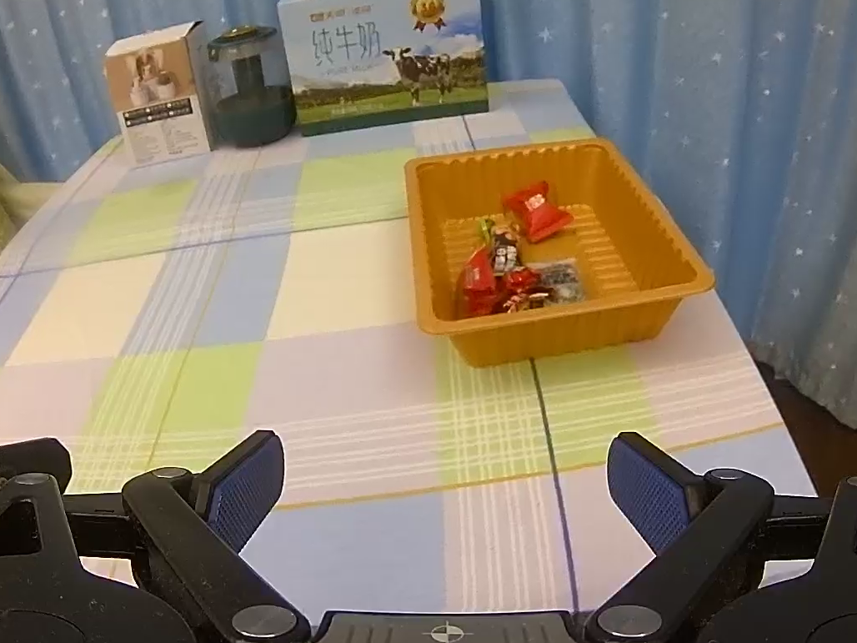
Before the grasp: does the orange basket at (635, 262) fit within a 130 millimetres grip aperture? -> nope
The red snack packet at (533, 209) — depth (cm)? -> 60.1 centimetres
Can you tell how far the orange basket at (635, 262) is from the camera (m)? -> 0.538 metres
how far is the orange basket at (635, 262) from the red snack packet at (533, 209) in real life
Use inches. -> 4.6 inches
